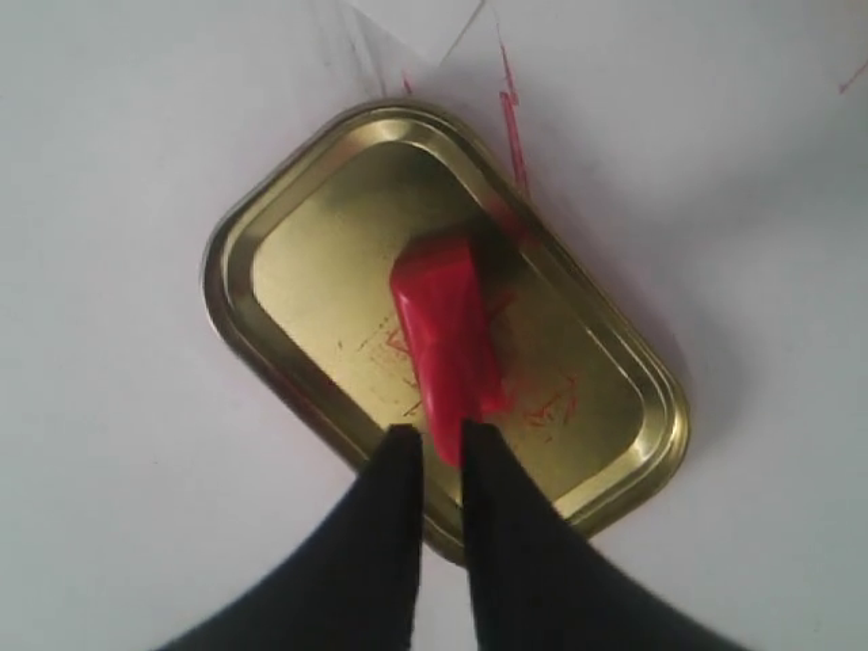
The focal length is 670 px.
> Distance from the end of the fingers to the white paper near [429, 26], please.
Something like 4.2 inches.
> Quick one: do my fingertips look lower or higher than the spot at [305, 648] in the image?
In the image, the fingertips appear higher than the spot at [305, 648].
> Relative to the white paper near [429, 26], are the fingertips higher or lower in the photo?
In the photo, the fingertips appear lower than the white paper near [429, 26].
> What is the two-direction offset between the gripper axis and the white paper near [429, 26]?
Move 0.1 inches left and 3.0 inches up.
